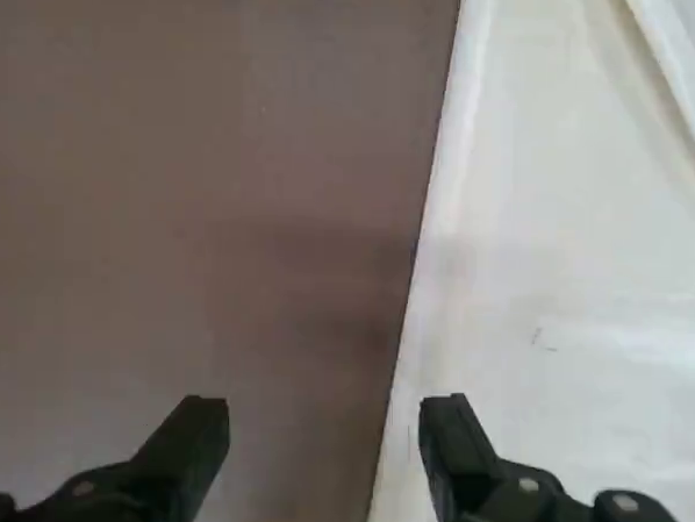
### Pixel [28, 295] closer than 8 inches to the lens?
no

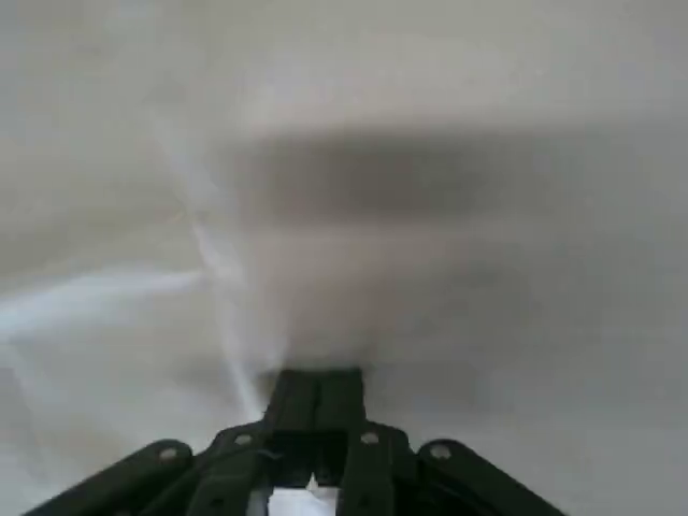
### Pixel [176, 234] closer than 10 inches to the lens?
yes

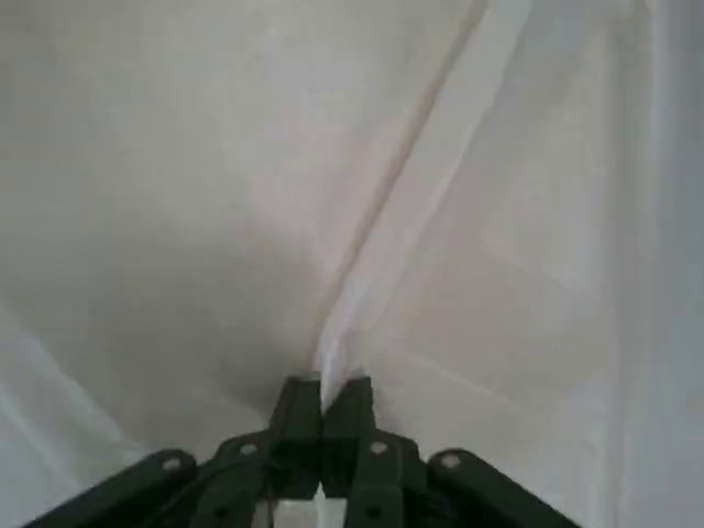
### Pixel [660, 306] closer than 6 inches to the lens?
no

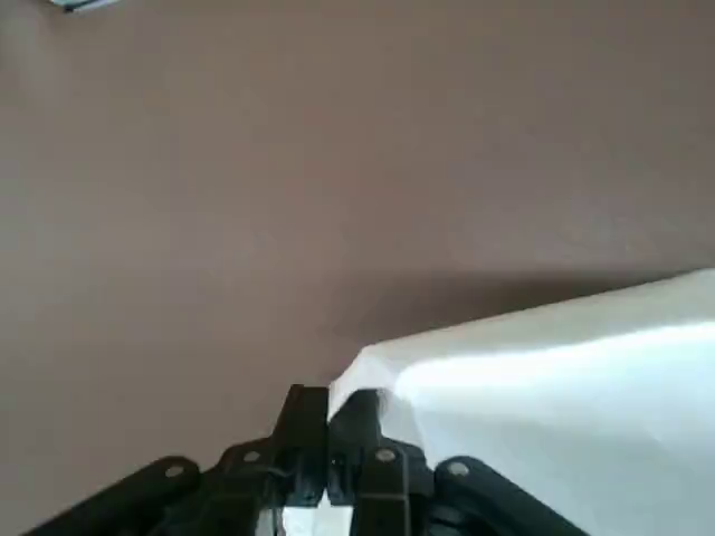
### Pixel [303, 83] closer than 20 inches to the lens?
yes

